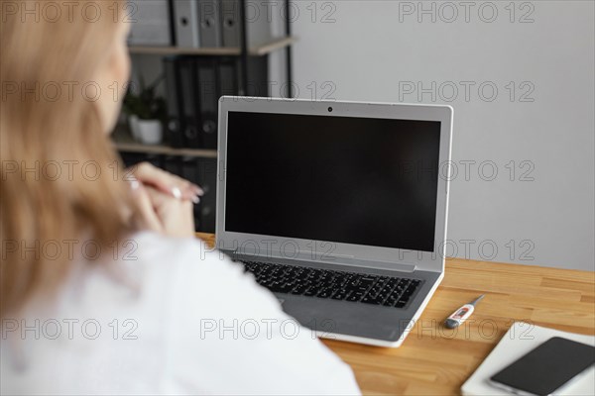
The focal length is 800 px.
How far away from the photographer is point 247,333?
748 mm

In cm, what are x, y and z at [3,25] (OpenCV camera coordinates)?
(-24, -14, 67)

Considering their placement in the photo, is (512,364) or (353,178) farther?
(353,178)

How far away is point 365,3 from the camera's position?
2.80 meters

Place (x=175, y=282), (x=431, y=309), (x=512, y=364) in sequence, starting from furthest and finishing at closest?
(x=431, y=309), (x=512, y=364), (x=175, y=282)

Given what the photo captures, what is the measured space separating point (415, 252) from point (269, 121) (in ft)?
1.20

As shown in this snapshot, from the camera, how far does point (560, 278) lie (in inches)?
56.5

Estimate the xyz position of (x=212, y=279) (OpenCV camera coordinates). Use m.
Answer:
(-0.08, 0.07, 0.72)

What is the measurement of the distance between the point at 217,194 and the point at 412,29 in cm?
145

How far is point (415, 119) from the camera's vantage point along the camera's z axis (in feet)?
4.62

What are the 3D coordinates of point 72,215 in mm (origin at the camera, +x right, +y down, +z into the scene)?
(-190, 15, 677)

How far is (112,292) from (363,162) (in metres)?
0.82

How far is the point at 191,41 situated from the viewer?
278 centimetres

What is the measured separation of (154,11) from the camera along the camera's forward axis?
281 cm

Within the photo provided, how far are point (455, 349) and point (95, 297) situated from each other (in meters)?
0.66

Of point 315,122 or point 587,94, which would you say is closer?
point 315,122

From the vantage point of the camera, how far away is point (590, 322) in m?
1.26

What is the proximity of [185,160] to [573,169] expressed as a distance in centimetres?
138

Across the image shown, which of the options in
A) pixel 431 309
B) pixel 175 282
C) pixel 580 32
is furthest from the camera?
pixel 580 32

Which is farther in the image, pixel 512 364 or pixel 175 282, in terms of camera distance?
pixel 512 364

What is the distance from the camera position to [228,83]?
9.17 feet

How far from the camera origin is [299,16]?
2932mm

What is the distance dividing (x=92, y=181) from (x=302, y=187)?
834 mm
